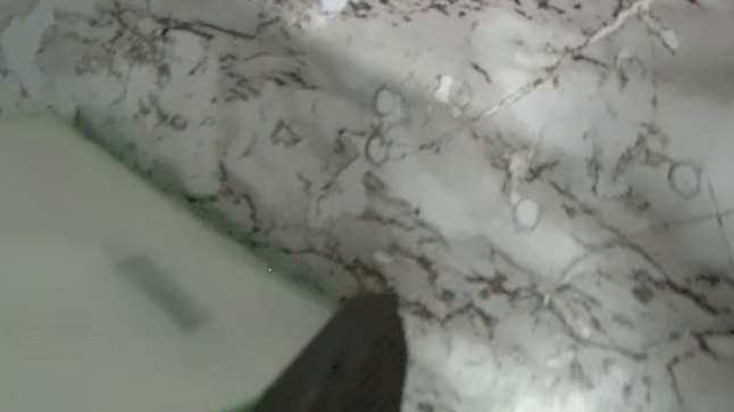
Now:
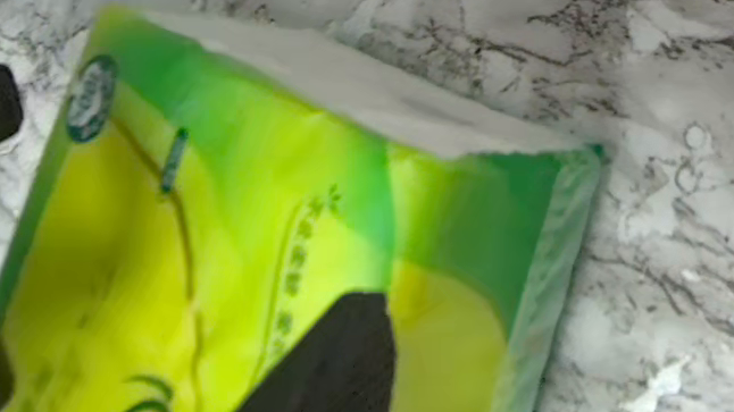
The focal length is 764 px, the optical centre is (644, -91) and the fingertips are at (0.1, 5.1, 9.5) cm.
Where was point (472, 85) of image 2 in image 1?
[158, 72]
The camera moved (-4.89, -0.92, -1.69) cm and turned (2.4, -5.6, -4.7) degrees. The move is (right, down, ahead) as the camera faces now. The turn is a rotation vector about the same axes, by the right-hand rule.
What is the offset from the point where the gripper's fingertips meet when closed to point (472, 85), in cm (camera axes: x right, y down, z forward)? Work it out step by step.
In image 1: (158, 72)
Lens distortion: small
With the camera's turn undone = (158, 72) rotated by (-2.4, 5.6, 4.7) degrees = (241, 60)
Parallax in x = 241 - 472 = -231 px
Pixels from centre = 241 - 644 = -403 px
Depth = (focal length * move right - pixels from centre * move ahead) / parallax = (764 * (-4.89) - (-403) * (-1.69)) / (-231) = (-3735.96 - 681.07) / (-231) = -4417.03 / (-231) = 19.1 cm
Right of the camera ≈ -4.3 cm
Down from the camera ≈ 4.1 cm
From the fingertips = (right, down, depth) - fingertips = (-4.3, 4.1, 19.1) - (0.1, 5.1, 9.5) = (-4.4, -1.0, 9.6) cm
Between the fingers? no
